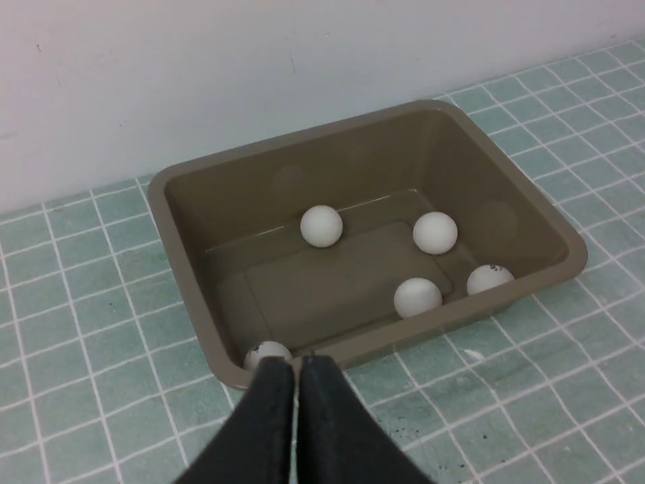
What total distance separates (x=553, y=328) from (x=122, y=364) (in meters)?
0.366

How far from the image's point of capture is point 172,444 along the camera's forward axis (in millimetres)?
447

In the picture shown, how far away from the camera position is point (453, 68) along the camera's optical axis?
29.23 inches

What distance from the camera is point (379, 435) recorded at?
0.087 metres

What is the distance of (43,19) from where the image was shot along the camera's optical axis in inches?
18.74

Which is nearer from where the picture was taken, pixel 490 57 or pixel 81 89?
pixel 81 89

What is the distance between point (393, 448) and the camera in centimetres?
8.3

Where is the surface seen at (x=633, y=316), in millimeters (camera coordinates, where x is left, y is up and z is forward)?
(-272, -65, 554)

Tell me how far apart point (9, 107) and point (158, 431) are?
0.305 metres

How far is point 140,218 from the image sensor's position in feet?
1.936

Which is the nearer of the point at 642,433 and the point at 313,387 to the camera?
the point at 313,387

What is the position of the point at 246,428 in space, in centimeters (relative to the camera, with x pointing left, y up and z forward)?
(1.1, -2.7, 8.6)

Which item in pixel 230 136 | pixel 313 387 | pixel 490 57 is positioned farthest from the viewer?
pixel 490 57

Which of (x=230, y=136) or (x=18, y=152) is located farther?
(x=230, y=136)

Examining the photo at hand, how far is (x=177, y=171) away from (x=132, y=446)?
22.3cm

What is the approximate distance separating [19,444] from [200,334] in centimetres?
17.0

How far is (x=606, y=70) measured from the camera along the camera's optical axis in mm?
813

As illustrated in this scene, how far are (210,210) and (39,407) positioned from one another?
0.215m

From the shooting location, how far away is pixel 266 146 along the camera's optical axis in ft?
1.756

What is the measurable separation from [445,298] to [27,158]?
0.406 metres

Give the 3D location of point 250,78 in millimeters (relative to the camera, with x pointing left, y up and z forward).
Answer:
(73, 164, 610)

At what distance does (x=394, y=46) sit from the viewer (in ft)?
2.208

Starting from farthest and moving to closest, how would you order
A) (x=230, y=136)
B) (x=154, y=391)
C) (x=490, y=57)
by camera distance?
(x=490, y=57) → (x=230, y=136) → (x=154, y=391)
